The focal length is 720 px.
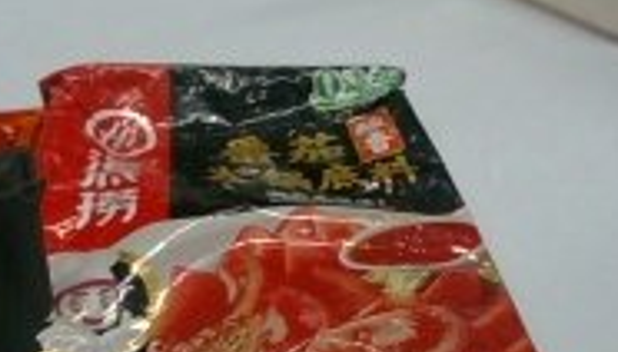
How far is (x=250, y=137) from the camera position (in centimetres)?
28.8

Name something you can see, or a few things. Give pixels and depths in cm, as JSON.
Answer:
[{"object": "red-and-black printed soup-base packet", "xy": [294, 287], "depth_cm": 19.6}]

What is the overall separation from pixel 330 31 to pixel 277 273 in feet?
0.77

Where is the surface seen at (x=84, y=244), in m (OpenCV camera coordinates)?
(-0.063, 0.019, 0.205)

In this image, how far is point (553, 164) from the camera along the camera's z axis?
312mm

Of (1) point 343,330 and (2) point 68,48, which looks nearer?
(1) point 343,330

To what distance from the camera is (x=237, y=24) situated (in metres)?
0.41

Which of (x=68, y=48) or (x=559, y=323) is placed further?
(x=68, y=48)

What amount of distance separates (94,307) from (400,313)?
0.08 metres

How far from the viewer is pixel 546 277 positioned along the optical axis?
0.837ft

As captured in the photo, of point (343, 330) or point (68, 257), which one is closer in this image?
point (343, 330)

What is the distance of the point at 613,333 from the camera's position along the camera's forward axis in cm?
23.4

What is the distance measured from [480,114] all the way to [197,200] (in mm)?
168

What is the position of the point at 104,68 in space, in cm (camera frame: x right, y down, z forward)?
(-8.1, -4.3, 28.8)

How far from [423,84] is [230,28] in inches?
4.52

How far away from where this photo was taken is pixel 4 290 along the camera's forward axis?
76 millimetres

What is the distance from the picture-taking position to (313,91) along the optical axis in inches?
11.88

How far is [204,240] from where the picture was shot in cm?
21.1
